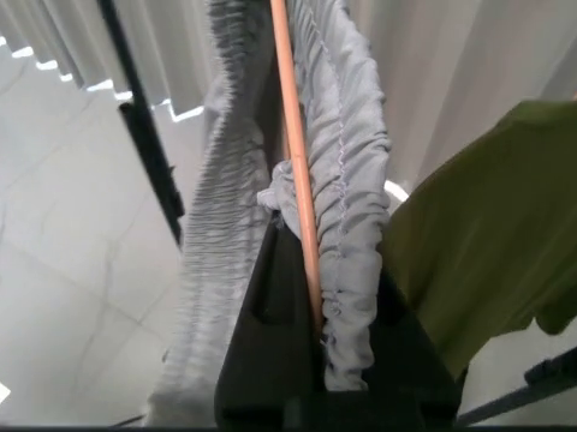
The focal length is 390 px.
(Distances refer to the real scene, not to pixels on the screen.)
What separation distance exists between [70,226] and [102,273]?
0.253 metres

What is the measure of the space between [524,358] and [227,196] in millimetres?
1205

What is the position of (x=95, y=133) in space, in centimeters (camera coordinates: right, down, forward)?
(-82.9, -35.4, 164.0)

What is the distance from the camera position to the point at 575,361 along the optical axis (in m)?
0.528

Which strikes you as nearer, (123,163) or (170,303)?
(170,303)

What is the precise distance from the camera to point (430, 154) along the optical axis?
1262mm

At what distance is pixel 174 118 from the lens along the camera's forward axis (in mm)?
1694

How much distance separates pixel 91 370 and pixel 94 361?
24 mm

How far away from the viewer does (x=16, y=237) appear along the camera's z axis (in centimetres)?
132.3

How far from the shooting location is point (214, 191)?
235mm

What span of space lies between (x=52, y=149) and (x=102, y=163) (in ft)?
0.811

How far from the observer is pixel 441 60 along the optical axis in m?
1.020

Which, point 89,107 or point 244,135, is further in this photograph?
point 89,107

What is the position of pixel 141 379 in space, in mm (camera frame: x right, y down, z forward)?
(-406, 453, 1055)

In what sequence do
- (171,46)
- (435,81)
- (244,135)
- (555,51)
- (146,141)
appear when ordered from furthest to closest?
(171,46) > (435,81) > (555,51) > (146,141) > (244,135)

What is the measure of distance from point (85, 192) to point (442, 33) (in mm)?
1306

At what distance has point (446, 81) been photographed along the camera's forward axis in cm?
105.6

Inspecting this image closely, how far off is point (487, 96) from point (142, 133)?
0.878 meters

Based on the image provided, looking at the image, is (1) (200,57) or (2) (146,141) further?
(1) (200,57)

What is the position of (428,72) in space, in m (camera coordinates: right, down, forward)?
(0.383, -0.393, 1.066)

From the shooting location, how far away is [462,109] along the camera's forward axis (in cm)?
109.3

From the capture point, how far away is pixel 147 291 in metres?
1.215

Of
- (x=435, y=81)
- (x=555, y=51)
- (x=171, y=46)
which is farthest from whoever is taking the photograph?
(x=171, y=46)
